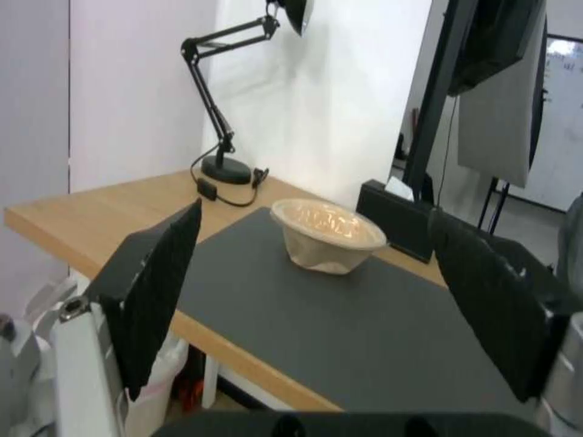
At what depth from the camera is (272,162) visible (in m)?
1.02

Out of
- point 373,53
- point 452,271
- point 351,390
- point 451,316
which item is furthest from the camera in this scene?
point 373,53

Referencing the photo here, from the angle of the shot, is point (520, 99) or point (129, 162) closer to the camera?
point (129, 162)

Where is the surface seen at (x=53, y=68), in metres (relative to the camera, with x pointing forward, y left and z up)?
(0.840, 0.677, 0.318)

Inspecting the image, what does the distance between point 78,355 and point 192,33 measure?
1.13m

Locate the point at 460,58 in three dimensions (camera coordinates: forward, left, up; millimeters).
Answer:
(938, -541, 378)

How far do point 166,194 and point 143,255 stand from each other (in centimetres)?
61.5

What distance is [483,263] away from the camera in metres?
0.09

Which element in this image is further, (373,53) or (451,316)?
(373,53)

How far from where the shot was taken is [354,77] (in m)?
0.89

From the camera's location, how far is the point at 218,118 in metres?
0.85

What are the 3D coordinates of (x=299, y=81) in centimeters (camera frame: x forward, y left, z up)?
(95.2, -2.8, 32.7)

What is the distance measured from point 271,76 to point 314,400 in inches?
32.80

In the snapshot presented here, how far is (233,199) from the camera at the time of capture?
735mm

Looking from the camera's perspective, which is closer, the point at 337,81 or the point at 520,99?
the point at 337,81

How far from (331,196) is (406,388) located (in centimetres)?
63.7

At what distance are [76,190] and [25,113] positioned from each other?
0.20 meters

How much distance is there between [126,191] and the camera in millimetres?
617

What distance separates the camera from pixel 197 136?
3.854 ft

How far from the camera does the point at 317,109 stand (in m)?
0.94

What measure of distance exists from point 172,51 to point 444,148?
253.8cm

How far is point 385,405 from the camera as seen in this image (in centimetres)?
33.2

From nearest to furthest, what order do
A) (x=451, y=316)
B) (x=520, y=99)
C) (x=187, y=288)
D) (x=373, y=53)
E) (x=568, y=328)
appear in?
(x=568, y=328), (x=187, y=288), (x=451, y=316), (x=373, y=53), (x=520, y=99)
